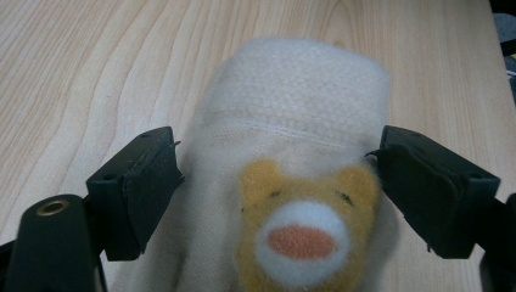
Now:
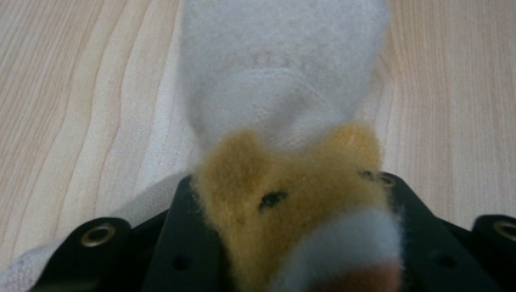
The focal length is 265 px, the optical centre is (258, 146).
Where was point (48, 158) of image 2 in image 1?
[39, 162]
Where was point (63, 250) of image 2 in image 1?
on the gripper
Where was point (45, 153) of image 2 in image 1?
[37, 157]
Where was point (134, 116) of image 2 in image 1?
[129, 128]
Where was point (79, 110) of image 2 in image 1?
[75, 119]
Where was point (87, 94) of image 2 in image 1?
[84, 105]
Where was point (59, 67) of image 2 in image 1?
[57, 77]
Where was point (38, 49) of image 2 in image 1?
[37, 58]
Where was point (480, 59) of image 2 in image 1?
[416, 107]
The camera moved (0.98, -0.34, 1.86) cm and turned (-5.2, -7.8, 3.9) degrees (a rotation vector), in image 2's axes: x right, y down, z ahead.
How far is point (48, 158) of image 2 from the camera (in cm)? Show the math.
Same point in image 1: (39, 162)
Lens distortion: small
With the camera's turn undone = (39, 162) rotated by (5.2, 7.8, -3.9) degrees = (95, 150)
Disparity in x = 95 - 48 = 47 px
Pixels from centre = 95 - 258 = -163 px
Depth = (focal length * move right - pixels from centre * move ahead) / disparity = (265 * 0.98 - (-163) * 1.86) / 47 = (259.7 - (-303.18)) / 47 = 562.88 / 47 = 12.0 cm
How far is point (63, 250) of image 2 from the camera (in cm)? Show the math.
Same point in image 1: it moves with the camera, so can't triangulate
Depth by eye: about 6.2 cm
